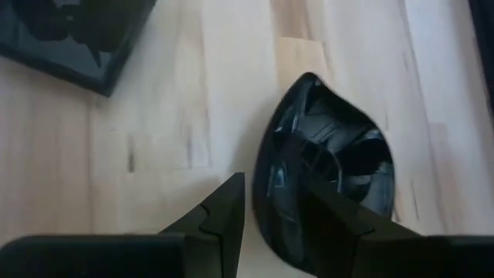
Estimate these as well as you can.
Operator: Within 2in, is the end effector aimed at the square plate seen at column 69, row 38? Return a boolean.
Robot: false
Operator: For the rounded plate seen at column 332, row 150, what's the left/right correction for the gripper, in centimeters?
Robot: For the rounded plate seen at column 332, row 150: 3.4cm right.
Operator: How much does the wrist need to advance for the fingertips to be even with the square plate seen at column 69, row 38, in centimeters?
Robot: The square plate seen at column 69, row 38: 2.0cm.
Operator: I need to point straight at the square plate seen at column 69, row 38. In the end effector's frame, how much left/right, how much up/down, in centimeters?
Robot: It's 8.7cm left and 5.9cm up in the gripper's frame.
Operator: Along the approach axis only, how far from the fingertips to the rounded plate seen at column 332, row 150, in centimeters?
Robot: It's 2.6cm.
